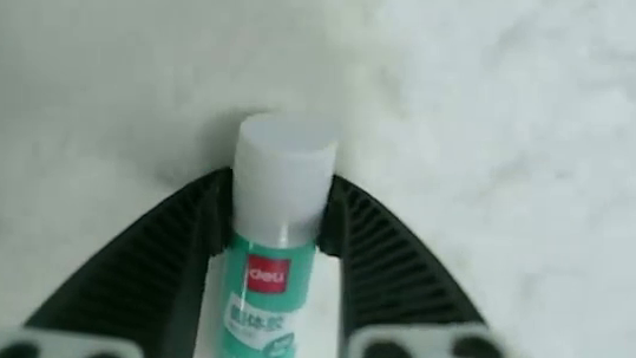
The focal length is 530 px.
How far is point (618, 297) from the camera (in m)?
0.16
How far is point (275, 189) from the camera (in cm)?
11.0
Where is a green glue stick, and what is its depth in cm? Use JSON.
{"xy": [274, 175], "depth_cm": 11.0}
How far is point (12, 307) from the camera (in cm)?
15.4
